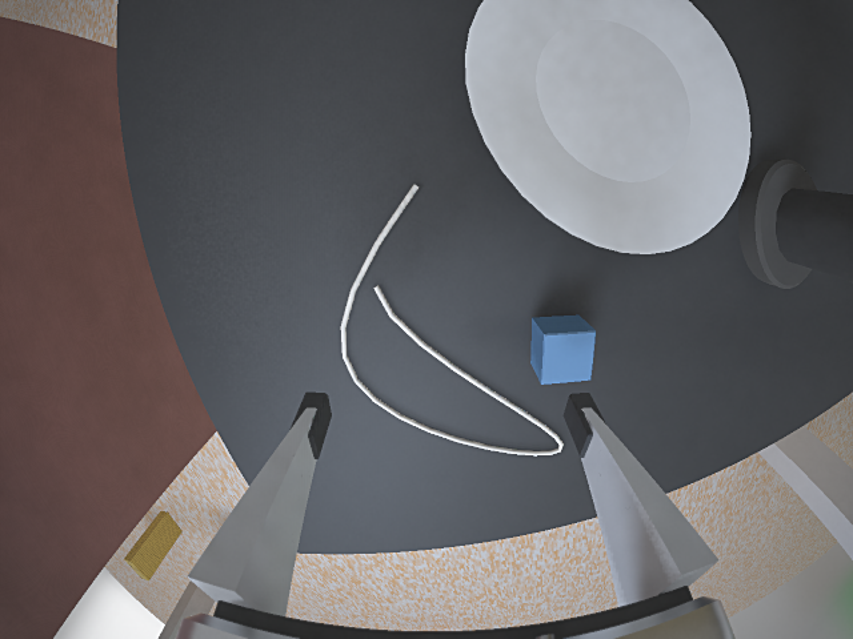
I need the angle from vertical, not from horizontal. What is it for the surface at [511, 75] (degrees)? About 64 deg.
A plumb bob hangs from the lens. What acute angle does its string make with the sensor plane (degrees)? About 72 deg.
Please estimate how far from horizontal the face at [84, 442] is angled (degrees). About 90 deg.
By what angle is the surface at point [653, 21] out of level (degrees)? About 25 deg.
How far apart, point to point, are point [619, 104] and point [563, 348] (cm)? About 13.8 centimetres.
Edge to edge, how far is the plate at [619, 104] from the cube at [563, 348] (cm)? About 4.1 centimetres.
